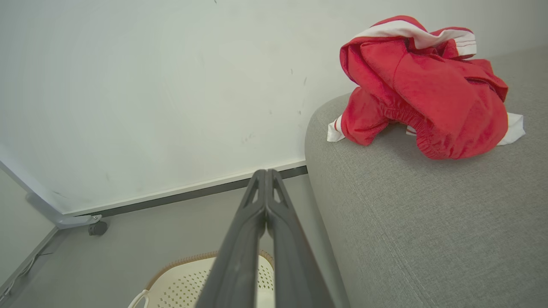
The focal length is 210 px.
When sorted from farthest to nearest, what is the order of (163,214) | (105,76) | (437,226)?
(163,214), (105,76), (437,226)

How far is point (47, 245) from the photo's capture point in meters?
0.807

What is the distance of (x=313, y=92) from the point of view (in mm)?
631

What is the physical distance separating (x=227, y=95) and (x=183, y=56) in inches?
5.98

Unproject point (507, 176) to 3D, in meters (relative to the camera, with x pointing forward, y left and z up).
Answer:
(0.204, -0.238, -0.006)

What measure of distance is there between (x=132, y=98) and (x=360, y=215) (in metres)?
0.700

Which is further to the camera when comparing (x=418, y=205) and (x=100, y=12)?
(x=100, y=12)

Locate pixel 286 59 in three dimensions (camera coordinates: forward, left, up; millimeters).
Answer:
(575, -30, 305)

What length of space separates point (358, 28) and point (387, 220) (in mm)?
523

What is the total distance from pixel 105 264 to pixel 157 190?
30.5cm

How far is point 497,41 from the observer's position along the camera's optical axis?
545mm

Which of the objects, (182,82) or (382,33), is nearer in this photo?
(382,33)

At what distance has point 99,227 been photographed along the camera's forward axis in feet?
2.664

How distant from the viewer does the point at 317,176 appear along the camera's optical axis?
44.6 cm

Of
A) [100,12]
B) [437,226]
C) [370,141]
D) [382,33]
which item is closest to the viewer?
[437,226]

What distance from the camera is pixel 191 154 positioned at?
29.31 inches

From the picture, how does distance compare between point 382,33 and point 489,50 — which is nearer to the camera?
point 382,33

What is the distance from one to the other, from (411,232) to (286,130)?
0.537m

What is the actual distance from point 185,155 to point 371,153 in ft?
2.085

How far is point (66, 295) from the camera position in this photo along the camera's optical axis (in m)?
0.642

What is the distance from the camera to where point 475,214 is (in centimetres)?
19.4

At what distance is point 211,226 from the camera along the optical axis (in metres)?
0.736

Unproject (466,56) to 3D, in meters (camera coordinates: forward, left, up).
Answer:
(0.257, -0.245, 0.147)
